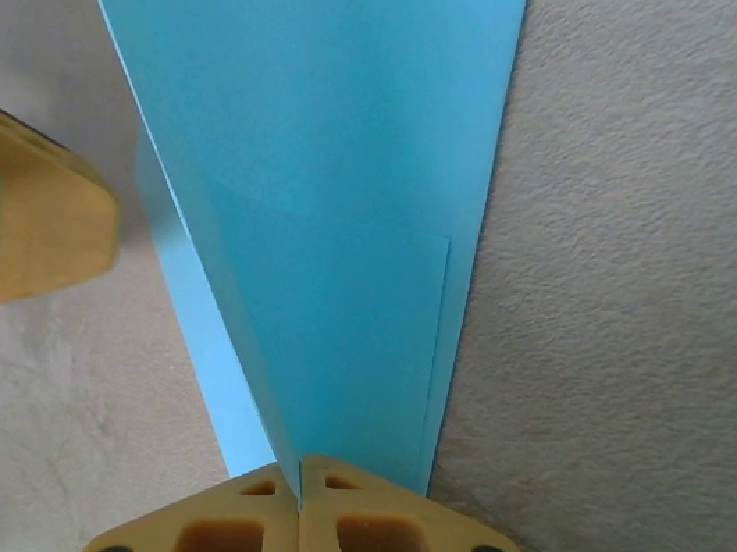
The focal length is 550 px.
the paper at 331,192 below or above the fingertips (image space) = above
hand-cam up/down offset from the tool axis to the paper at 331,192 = up 4 cm
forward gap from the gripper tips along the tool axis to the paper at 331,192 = 3 cm
